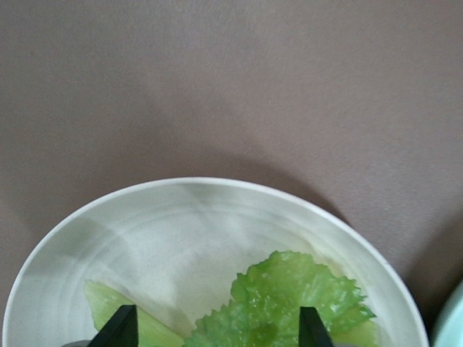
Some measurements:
**My fingers vs the plate @ (177, 227): how far apart, left to right?
[A] 2.2 cm left [B] 2.2 cm right**
A

**My fingers vs the lettuce @ (261, 345): how far apart, left to right?
[A] 2.2 cm right [B] 2.2 cm left**
A

**I'd like to know the vertical offset, gripper frame, from my fingers' line to the lettuce @ (261, 345). Give it in cm.**
1.1 cm down

**Estimate how much forward motion is left before the fingertips come level with the plate @ (177, 227). Give it in cm.**
1.2 cm

**What's the camera depth reading for the lettuce @ (261, 345)?
[A] 16.9 cm [B] 6.0 cm [C] 10.0 cm**
A

